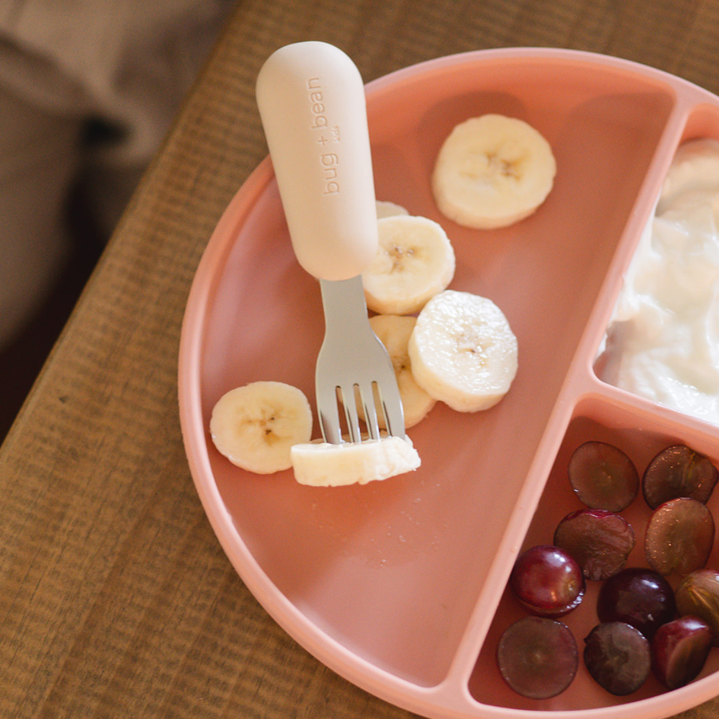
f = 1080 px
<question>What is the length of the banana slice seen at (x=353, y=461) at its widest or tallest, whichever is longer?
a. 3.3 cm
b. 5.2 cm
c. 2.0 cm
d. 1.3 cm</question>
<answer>a. 3.3 cm</answer>
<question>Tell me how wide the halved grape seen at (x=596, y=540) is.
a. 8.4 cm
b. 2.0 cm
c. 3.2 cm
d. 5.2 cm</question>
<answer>b. 2.0 cm</answer>
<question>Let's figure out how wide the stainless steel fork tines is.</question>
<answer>2.1 cm</answer>
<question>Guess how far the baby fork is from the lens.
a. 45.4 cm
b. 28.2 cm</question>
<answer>b. 28.2 cm</answer>
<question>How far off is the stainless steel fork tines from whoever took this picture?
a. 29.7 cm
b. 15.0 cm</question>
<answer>a. 29.7 cm</answer>
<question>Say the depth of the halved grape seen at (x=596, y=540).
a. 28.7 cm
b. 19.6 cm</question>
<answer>a. 28.7 cm</answer>
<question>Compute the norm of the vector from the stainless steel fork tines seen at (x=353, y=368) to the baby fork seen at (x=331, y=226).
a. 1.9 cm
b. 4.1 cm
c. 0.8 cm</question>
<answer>b. 4.1 cm</answer>
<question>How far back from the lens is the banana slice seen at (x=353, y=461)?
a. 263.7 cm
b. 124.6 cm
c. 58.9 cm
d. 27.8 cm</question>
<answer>d. 27.8 cm</answer>
